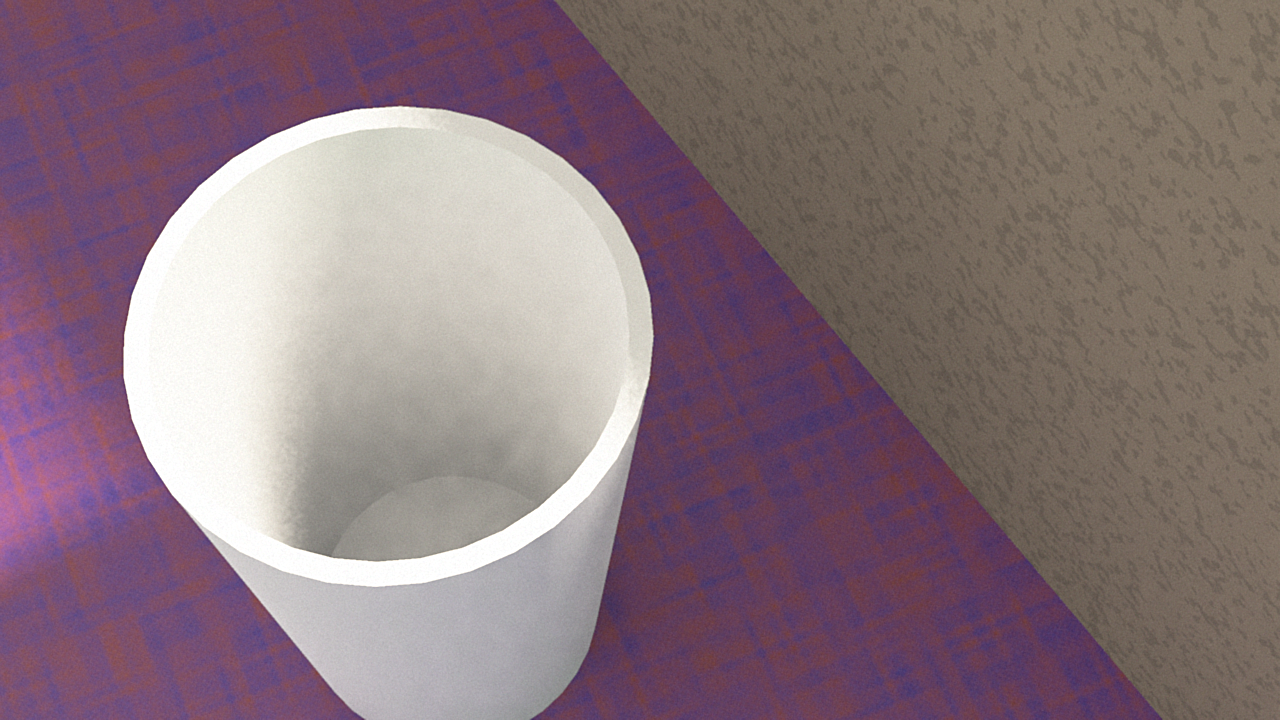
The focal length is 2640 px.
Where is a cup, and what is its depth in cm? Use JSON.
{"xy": [402, 400], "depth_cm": 40.3}
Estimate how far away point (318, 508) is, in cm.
40.9
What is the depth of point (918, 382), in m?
0.419
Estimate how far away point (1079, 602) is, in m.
0.414
